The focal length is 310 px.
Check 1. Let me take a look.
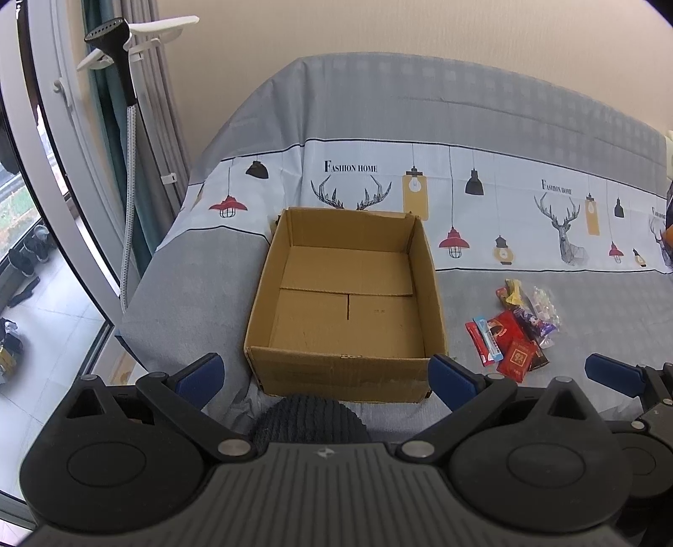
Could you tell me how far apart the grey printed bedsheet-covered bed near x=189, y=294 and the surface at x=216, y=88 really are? 822 mm.
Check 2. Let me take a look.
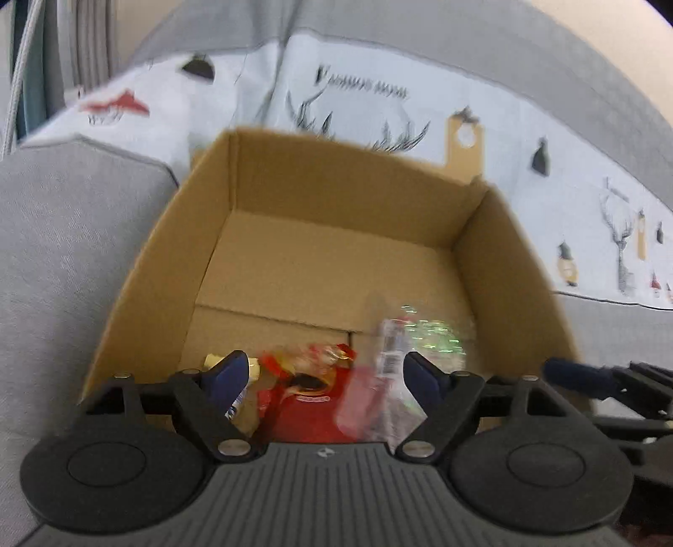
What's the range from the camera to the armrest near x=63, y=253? 127 mm.
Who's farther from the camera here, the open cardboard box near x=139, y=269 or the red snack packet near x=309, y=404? The red snack packet.
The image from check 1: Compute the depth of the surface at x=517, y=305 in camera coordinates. 585 mm.
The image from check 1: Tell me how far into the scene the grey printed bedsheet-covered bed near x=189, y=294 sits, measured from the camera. 441 mm.
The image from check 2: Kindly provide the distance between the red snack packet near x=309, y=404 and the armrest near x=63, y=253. 182 mm.
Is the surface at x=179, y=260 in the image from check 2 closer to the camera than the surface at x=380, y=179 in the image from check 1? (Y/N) Y.
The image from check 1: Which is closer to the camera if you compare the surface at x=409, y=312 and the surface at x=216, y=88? The surface at x=409, y=312.
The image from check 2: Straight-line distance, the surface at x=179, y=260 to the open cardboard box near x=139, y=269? 59 mm.
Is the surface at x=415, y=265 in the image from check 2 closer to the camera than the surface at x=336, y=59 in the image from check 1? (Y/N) Y.
